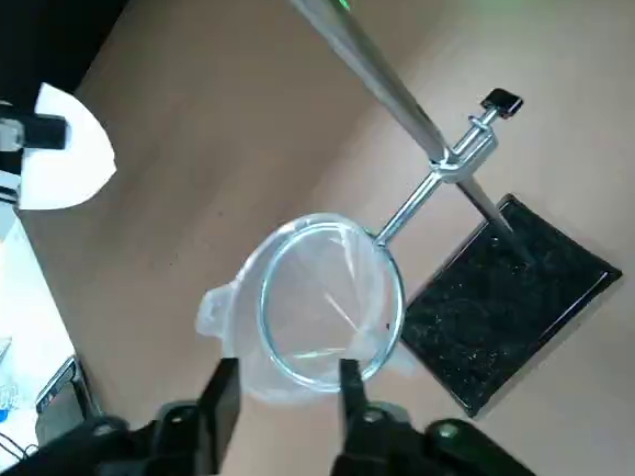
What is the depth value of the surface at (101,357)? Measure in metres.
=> about 0.811 metres
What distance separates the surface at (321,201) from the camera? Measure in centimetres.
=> about 61.5 centimetres
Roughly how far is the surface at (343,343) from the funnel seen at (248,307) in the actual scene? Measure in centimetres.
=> about 5.1 centimetres
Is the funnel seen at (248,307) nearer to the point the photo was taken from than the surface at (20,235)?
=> yes
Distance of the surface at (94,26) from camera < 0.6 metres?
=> no
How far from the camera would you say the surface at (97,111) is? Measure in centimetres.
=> about 100.3 centimetres
